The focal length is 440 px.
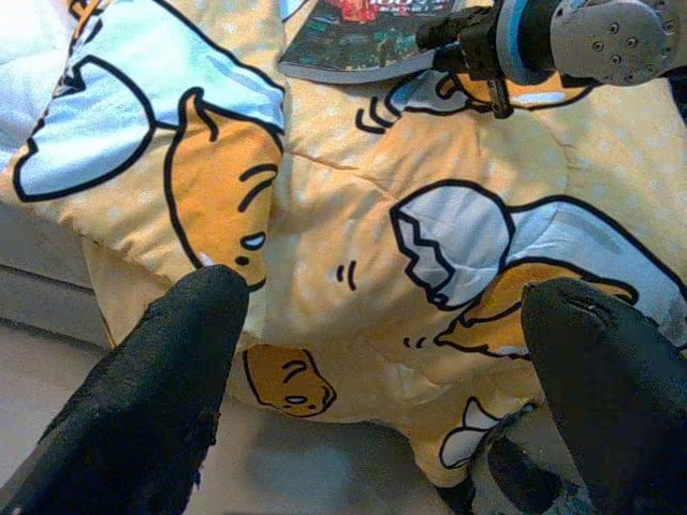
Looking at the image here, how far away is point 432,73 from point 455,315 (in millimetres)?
225

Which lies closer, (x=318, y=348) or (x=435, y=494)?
(x=318, y=348)

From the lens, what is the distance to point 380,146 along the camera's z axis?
378 millimetres

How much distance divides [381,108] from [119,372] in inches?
14.42

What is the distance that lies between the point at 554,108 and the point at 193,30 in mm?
324

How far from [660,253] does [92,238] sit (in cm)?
47.4

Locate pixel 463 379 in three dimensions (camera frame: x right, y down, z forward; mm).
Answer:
(122, 131, 473)

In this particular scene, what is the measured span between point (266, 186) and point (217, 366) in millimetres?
283

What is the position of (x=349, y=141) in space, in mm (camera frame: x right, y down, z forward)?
(-1, -102, 381)

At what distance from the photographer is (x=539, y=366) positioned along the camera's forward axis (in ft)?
0.308

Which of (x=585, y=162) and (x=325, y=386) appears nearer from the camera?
(x=585, y=162)

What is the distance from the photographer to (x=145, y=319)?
74mm

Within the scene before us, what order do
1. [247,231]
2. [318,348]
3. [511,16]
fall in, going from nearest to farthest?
1. [511,16]
2. [247,231]
3. [318,348]

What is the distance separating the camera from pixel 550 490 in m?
0.486

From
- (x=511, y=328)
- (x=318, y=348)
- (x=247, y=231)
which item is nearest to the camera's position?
(x=247, y=231)

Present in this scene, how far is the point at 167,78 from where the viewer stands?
0.343 m

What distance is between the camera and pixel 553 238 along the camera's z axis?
367 mm

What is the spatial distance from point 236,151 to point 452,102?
194mm

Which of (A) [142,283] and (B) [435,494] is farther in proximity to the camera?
(B) [435,494]

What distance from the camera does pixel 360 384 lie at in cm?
53.7

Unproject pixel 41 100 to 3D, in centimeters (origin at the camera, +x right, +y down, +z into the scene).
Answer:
(-28.9, -14.8, 40.6)

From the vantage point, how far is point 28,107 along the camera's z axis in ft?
1.342

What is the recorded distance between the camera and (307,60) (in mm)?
398
